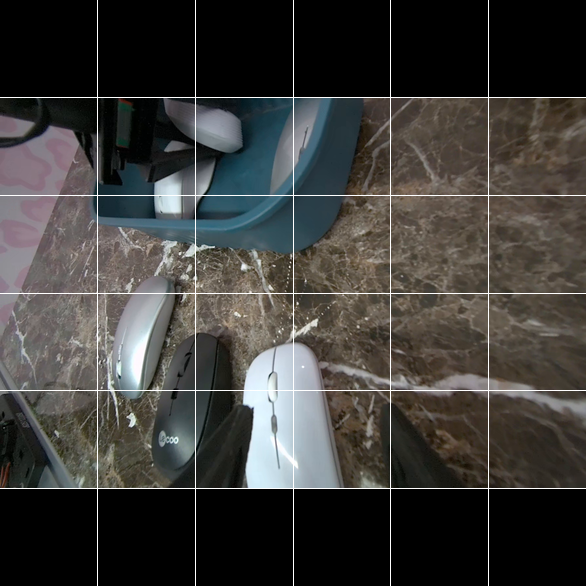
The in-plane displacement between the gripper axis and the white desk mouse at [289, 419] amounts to 0.5 inches to the left and 1.0 inches down.
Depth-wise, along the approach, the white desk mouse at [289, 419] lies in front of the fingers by 0.7 inches.
